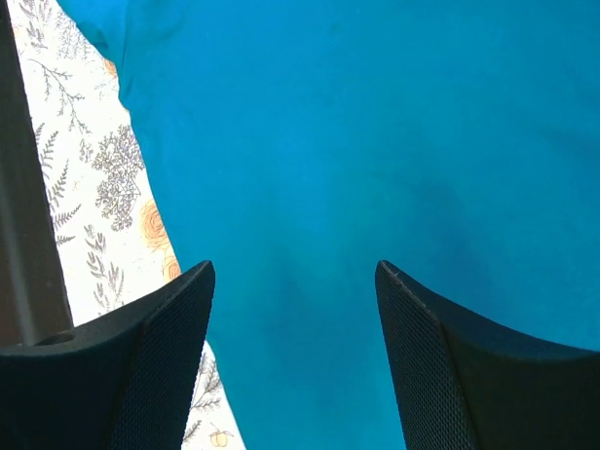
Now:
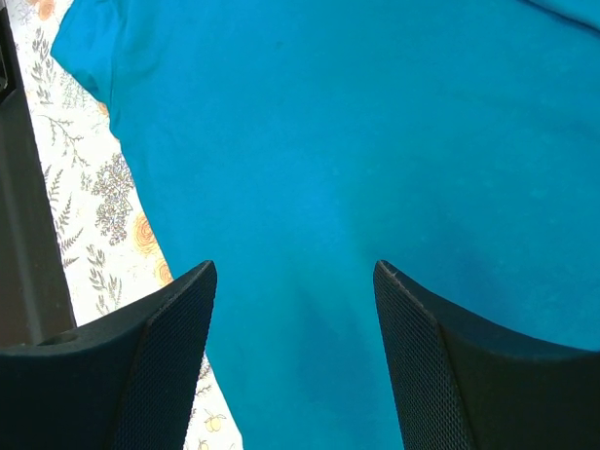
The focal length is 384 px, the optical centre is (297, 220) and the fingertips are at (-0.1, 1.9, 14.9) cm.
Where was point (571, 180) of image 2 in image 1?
out of view
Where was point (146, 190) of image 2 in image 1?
[158, 177]
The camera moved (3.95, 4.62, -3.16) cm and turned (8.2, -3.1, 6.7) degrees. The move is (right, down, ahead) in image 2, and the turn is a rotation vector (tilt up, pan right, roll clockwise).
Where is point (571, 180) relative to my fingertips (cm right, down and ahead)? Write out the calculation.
Same point in image 1: out of view, so can't triangulate
Depth by eye: about 20.5 cm
Right of the camera: about 14.8 cm
Down from the camera: about -2.2 cm
Offset = (right, down, depth) - fingertips = (14.8, -2.2, 20.5) - (-0.1, 1.9, 14.9) = (14.9, -4.1, 5.6) cm
Between the fingers? no
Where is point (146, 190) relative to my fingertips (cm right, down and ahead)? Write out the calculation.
Same point in image 1: (158, 177)
Lens distortion: small
Without the rotation = (158, 177) rotated by (-8.2, 3.1, -6.7) degrees = (181, 247)
Shift in y = 247 - 190 = 57 px
Pixels from centre = 247 - 220 = 27 px
Depth = (focal length * move down - pixels from centre * move ahead) / shift = (384 * 4.62 - 27 * (-3.16)) / 57 = (1774.08 - (-85.32)) / 57 = 1859.4 / 57 = 32.6 cm
Right of the camera = (x - centre x) * depth / focal length = (146 - 297) * 32.6 / 384 = -12.8 cm
Down from the camera = (y - centre y) * depth / focal length = (190 - 220) * 32.6 / 384 = -2.5 cm
Offset = (right, down, depth) - fingertips = (-12.8, -2.5, 32.6) - (-0.1, 1.9, 14.9) = (-12.7, -4.4, 17.7) cm
Between the fingers? no
